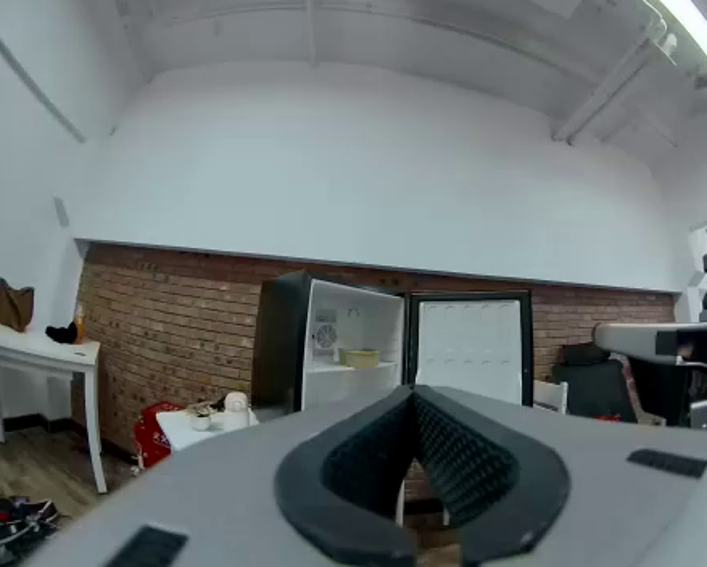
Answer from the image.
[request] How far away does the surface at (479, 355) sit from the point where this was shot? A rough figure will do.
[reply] 2 ft, roughly.
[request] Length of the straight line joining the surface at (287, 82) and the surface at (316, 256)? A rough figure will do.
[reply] I get 5 ft.
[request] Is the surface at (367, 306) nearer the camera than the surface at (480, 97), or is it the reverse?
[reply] That would be the surface at (367, 306).
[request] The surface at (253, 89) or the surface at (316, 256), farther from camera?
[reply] The surface at (253, 89) is the more distant one.
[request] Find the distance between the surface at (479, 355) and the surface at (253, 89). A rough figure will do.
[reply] I get 7 ft.
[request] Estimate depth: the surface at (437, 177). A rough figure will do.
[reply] Close to 4 ft.
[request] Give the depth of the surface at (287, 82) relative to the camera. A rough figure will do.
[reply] The surface at (287, 82) sits about 5 ft away.
